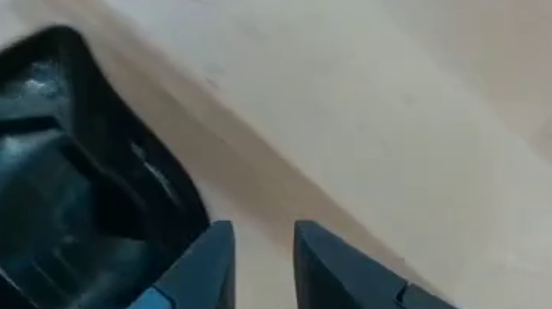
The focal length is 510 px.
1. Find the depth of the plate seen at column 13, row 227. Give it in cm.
Close to 11.9 centimetres.
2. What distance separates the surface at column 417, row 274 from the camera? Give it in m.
0.139 metres, roughly.
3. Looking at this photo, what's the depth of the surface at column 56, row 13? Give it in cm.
Roughly 12.9 centimetres.
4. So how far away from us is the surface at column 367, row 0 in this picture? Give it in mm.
Roughly 129 millimetres.
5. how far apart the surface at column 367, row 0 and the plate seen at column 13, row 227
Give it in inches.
That's roughly 4.1 inches.
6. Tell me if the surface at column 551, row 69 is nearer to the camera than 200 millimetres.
yes
